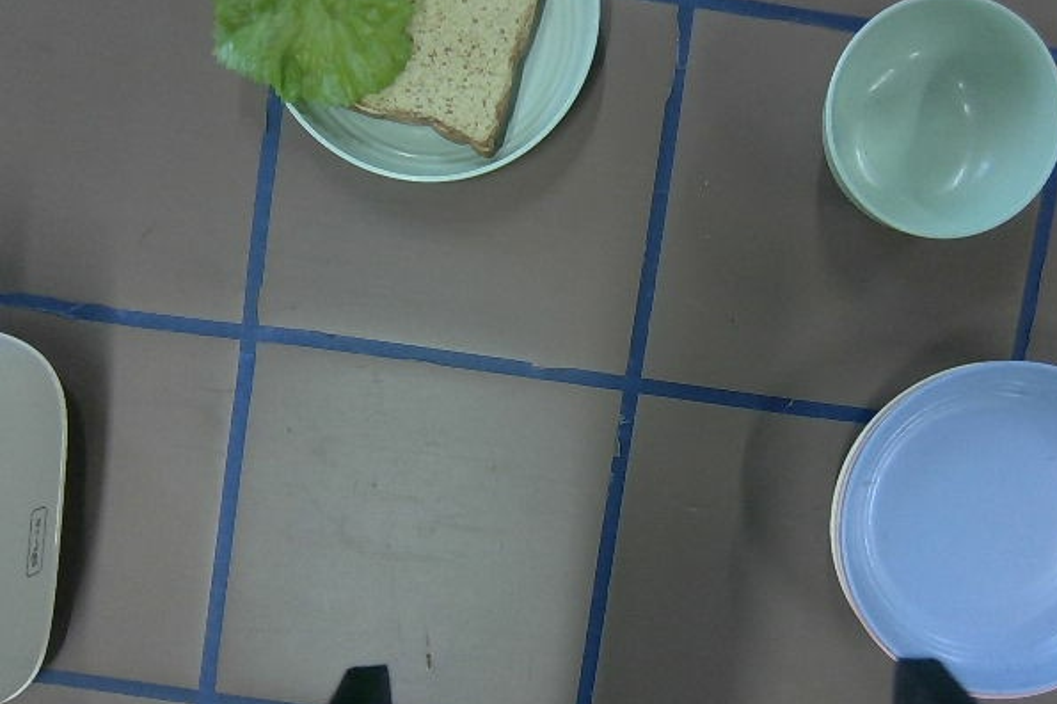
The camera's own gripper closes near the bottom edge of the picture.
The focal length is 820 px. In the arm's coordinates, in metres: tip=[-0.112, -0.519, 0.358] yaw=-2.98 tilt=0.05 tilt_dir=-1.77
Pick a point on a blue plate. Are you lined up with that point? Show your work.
Blue plate: pixel (985, 502)
Going straight down, the gripper lands at: (584, 438)
Error right in the image ≈ 0.255 m
Error up in the image ≈ -0.044 m
Image right, in the arm's axes = (cos(yaw), sin(yaw)) = (cos(-2.98), sin(-2.98)) = (-0.987, -0.161)
Image up, in the arm's axes = (-sin(yaw), cos(yaw)) = (0.161, -0.987)
Move = error right * image right + error up * image up = 0.255 * (-0.987, -0.161) + (-0.044) * (0.161, -0.987) = (-0.259, 0.002) m
New position = tip + move = (-0.112, -0.519) + (-0.259, 0.002) = (-0.371, -0.517) m
Length of the move = sqrt((-0.259)^2 + 0.002^2) = 0.259 m
Lined up (within 0.02 m)? 0.259 >= 0.02, so no
